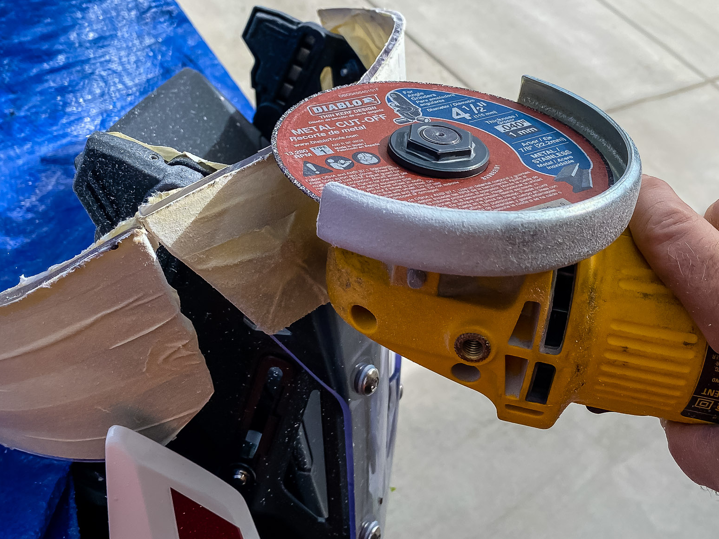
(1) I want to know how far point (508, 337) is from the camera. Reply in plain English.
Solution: Along the camera's viewing axis, point (508, 337) is 335 millimetres out.
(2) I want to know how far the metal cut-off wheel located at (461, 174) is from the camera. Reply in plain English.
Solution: Along the camera's viewing axis, the metal cut-off wheel located at (461, 174) is 329 millimetres out.
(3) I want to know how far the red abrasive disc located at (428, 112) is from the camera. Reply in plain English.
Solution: Along the camera's viewing axis, the red abrasive disc located at (428, 112) is 370 millimetres out.
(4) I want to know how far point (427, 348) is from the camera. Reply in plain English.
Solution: Along the camera's viewing axis, point (427, 348) is 337 millimetres out.
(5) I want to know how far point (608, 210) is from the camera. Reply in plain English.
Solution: Along the camera's viewing axis, point (608, 210) is 306 millimetres out.
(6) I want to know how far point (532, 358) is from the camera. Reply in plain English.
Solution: Along the camera's viewing axis, point (532, 358) is 339 millimetres out.
